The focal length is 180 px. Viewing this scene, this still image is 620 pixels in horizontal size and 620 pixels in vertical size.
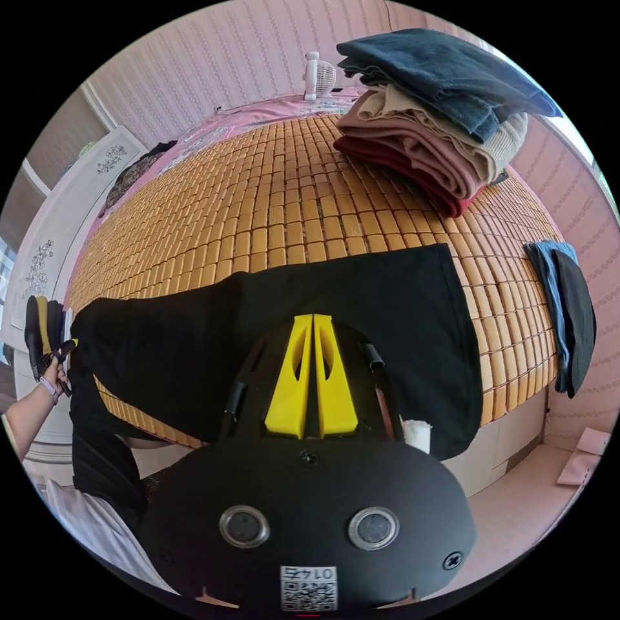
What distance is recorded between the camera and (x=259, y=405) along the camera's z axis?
6.4 centimetres

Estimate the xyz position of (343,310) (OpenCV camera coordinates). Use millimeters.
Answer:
(35, -6, 187)

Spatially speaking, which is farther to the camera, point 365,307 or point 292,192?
point 292,192

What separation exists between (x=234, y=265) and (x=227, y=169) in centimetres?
32.6

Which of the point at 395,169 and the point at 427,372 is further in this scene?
the point at 395,169

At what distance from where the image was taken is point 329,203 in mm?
237

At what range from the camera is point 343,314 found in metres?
0.19

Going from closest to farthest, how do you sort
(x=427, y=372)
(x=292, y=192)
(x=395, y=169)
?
(x=427, y=372) < (x=395, y=169) < (x=292, y=192)

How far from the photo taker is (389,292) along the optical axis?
0.599ft

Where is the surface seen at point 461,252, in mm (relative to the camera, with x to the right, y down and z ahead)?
(204, -85, 185)

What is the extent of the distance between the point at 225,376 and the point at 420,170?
348 mm

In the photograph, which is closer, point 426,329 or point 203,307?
point 426,329

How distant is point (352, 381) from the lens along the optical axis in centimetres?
7.3

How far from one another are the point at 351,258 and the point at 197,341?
21.7 cm

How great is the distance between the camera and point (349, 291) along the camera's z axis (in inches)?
7.52

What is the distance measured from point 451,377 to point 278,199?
34.0 centimetres

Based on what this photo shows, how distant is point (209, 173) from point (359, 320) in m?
0.53

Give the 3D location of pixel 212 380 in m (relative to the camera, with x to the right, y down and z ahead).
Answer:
(-0.116, 0.075, 0.187)

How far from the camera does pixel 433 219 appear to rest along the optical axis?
0.675ft

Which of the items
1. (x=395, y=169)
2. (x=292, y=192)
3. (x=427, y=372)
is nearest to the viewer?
(x=427, y=372)

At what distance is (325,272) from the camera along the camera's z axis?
20.3 centimetres

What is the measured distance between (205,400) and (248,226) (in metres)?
0.25

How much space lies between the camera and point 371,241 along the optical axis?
0.21 m
